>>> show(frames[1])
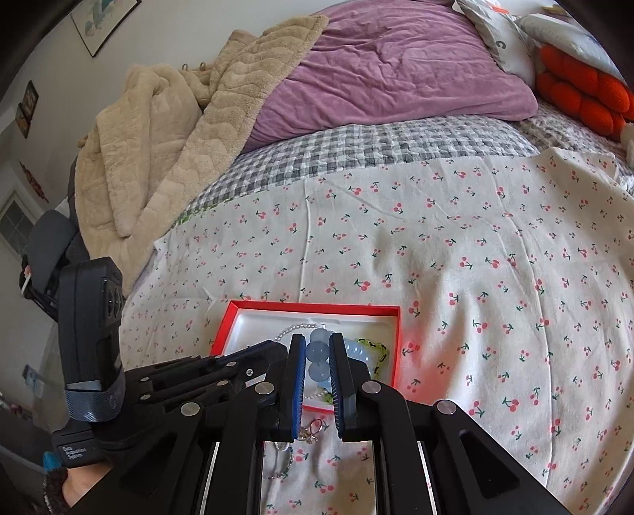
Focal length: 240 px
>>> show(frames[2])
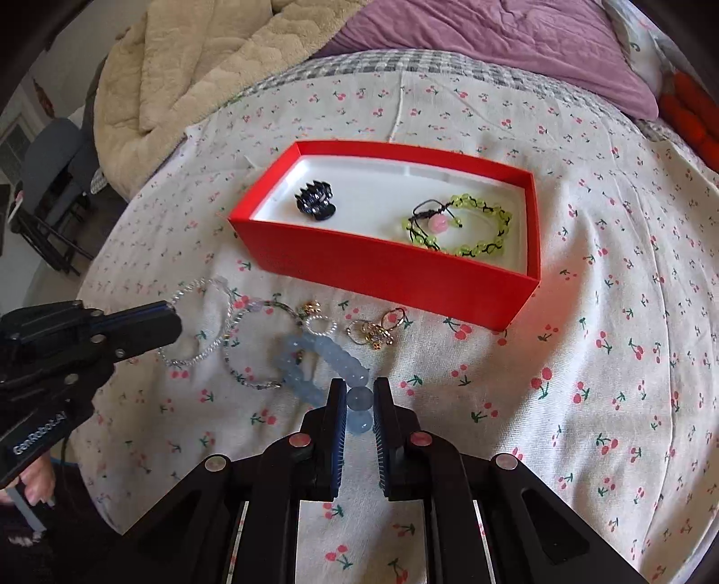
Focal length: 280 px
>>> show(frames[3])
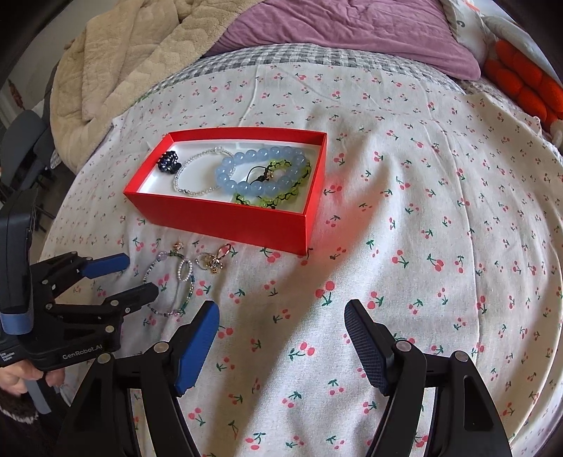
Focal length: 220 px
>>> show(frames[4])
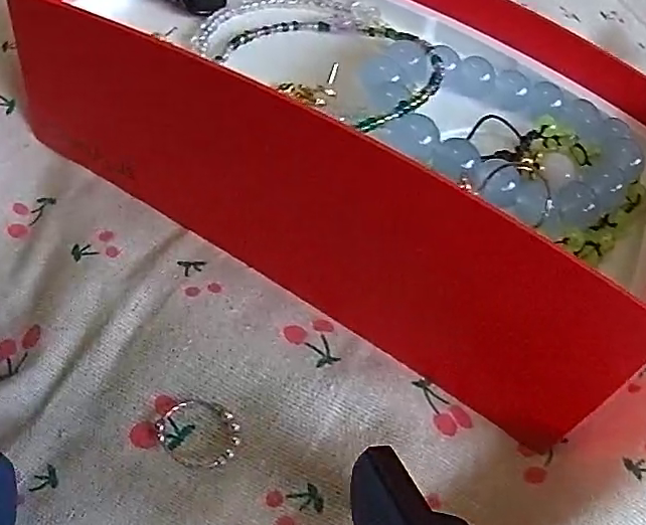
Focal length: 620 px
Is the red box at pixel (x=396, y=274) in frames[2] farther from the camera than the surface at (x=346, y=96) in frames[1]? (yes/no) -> no
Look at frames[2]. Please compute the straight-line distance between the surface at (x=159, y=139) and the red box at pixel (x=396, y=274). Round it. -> roughly 24 in
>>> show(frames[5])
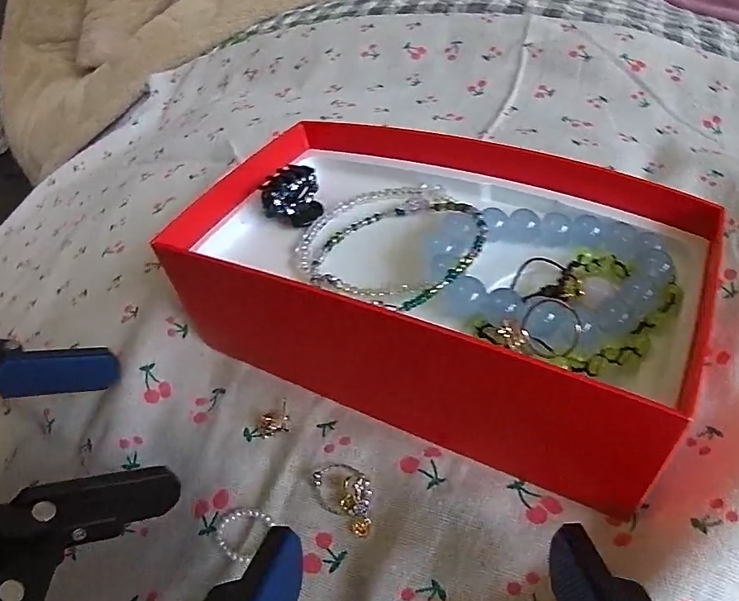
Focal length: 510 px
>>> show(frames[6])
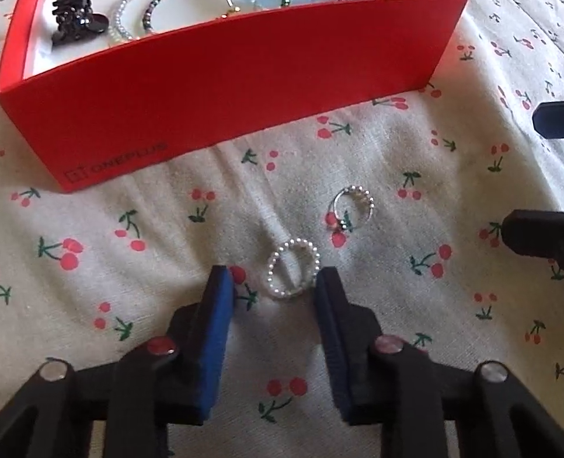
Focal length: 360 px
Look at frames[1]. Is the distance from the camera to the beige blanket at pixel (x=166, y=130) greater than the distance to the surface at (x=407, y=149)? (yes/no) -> yes
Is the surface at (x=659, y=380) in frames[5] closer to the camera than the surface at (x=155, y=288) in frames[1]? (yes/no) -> yes
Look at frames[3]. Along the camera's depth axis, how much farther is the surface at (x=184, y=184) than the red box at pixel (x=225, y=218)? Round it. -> roughly 1 in
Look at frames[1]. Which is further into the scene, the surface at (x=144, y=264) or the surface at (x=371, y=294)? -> the surface at (x=144, y=264)
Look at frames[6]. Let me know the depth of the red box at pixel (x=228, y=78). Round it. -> roughly 4 in
